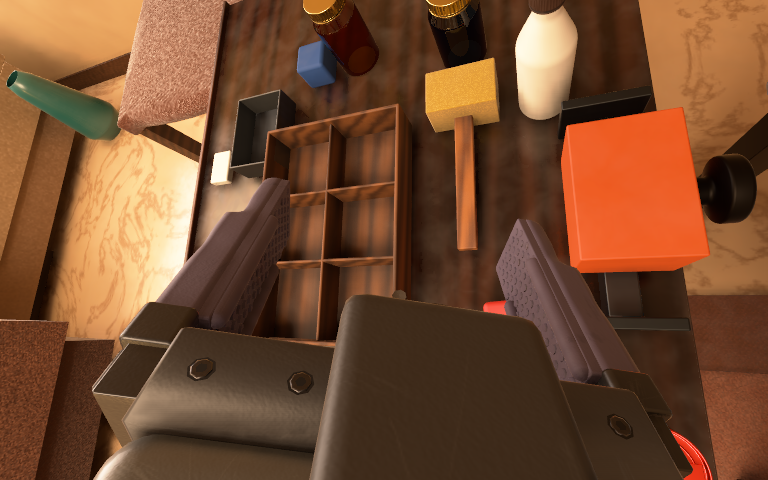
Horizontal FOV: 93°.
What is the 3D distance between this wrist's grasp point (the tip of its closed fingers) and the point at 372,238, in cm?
36.4

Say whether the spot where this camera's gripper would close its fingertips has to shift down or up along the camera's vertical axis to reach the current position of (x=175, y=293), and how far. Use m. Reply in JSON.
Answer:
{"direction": "down", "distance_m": 0.019}

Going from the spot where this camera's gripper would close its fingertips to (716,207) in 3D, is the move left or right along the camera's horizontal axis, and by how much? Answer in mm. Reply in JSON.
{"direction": "right", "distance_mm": 280}

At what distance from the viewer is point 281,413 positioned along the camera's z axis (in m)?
0.06

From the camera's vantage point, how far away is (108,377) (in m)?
0.07

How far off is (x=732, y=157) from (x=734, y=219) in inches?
2.04

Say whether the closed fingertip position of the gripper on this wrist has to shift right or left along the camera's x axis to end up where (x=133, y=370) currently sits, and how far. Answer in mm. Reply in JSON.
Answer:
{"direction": "left", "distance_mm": 57}

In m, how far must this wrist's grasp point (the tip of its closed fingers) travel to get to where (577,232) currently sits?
0.23

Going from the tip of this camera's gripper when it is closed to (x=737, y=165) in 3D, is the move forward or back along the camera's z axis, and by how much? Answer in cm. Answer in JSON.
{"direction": "forward", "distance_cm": 13.7}

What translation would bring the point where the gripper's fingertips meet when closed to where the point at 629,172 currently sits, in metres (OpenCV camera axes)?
(0.205, -0.052, 0.155)

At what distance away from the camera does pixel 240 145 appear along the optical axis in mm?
628

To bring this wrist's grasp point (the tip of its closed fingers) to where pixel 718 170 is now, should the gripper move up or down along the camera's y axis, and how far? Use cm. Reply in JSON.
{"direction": "up", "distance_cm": 5.3}

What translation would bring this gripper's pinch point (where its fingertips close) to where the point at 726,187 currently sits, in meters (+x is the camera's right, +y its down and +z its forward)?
(0.275, -0.037, 0.141)

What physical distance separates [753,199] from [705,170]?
4.9 centimetres

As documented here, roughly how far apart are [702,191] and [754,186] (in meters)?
0.03

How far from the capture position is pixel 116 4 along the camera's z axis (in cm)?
190.1

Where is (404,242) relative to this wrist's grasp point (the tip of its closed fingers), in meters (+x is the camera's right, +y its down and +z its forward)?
(0.020, 0.009, 0.315)

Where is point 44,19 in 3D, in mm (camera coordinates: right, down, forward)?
(-1881, -1222, 2009)

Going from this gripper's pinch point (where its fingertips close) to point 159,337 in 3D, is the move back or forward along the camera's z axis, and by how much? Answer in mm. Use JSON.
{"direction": "back", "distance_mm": 80}

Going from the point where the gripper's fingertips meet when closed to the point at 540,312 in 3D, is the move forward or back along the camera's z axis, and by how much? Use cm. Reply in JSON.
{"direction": "back", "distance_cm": 3.8}
